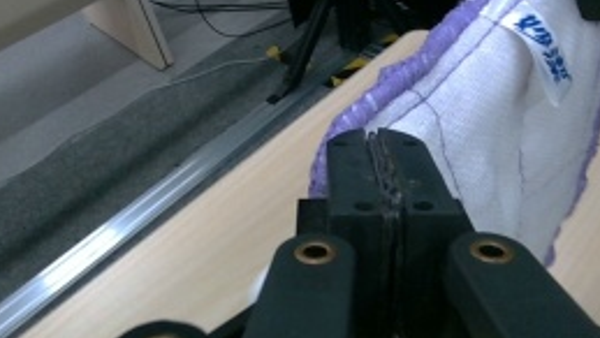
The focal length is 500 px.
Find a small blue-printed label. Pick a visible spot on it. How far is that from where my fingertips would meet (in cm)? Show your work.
Where the fingertips would meet: at (373, 167), depth: about 11.4 cm
Small blue-printed label: at (524, 21), depth: about 13.4 cm
Ahead = object depth - fingertip depth = 13.4 - 11.4 = 2.0 cm
Right of the fingertips: about 4.2 cm
Down from the fingertips: about -3.8 cm
Straight-line distance = sqrt(ahead^2 + right^2 + down^2) = sqrt(2.0^2 + 4.2^2 + (-3.8)^2) = 6.0 cm
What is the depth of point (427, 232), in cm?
7.5
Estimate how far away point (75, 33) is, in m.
2.02
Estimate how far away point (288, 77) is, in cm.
155.4
